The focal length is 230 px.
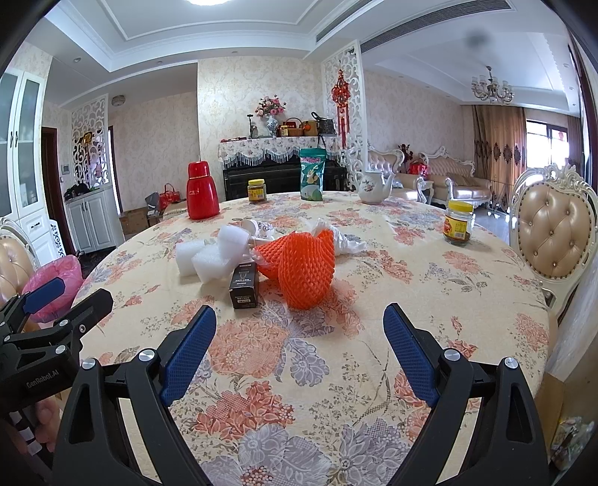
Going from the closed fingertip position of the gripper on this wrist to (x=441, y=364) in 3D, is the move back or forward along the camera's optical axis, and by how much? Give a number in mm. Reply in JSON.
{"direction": "back", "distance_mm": 62}

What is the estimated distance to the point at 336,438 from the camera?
0.15m

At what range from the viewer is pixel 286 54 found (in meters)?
2.34

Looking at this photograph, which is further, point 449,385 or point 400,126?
point 400,126

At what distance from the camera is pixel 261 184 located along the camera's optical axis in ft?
3.39

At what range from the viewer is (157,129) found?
3171 millimetres

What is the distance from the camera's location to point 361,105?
2.23 metres

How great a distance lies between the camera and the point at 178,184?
3700 mm

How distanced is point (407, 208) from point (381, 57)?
3.01m

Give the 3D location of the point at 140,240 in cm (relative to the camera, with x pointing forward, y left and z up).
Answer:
(67.9, 56.9, 2.2)

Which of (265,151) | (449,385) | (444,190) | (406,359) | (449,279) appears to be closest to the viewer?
(449,385)

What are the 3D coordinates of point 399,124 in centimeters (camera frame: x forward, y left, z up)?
(346.3, -177.7, 220.2)

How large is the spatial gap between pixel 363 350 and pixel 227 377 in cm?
16.2

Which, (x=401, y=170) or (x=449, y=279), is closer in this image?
(x=449, y=279)

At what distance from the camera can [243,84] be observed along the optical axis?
244.3 cm

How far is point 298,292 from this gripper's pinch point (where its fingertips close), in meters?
0.19

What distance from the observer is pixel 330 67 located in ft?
8.12

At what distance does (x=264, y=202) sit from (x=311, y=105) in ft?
8.42

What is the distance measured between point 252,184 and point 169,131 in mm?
3583

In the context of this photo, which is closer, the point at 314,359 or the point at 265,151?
the point at 314,359

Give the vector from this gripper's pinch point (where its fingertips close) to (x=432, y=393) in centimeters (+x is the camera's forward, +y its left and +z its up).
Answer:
(-6.8, -4.7, -1.7)

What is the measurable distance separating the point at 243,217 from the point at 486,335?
2.714 feet

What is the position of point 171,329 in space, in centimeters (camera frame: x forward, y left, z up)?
(29.2, 19.4, -12.3)

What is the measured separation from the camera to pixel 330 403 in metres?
0.19

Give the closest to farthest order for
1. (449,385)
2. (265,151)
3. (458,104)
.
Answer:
(449,385) → (265,151) → (458,104)

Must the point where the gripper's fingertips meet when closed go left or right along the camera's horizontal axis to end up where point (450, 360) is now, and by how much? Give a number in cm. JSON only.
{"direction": "right", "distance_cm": 5.6}

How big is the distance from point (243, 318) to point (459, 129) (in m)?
6.09
